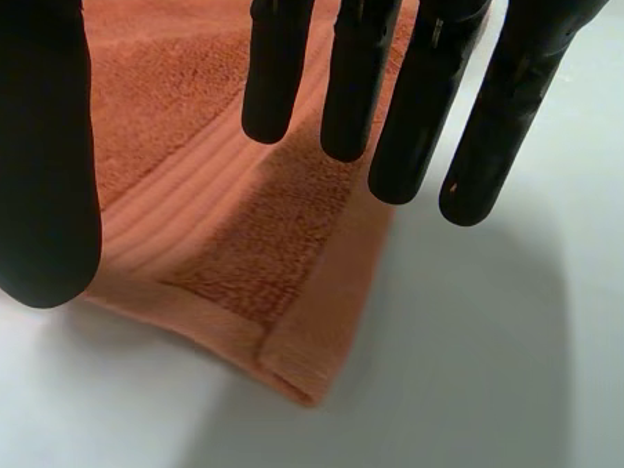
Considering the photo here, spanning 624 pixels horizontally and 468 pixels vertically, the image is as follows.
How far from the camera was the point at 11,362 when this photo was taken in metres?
0.126

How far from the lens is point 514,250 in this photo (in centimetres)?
16.3

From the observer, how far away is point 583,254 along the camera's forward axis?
16.5cm

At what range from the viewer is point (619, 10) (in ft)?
1.534

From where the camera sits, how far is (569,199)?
18.8cm

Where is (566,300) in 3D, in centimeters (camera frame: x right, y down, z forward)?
(6.8, 1.8, 14.8)

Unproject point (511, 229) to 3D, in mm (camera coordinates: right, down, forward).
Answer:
(61, -1, 171)

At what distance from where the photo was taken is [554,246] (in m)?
0.167

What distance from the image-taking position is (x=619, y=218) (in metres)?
0.183

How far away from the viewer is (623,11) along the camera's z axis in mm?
469

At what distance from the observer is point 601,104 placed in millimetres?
265
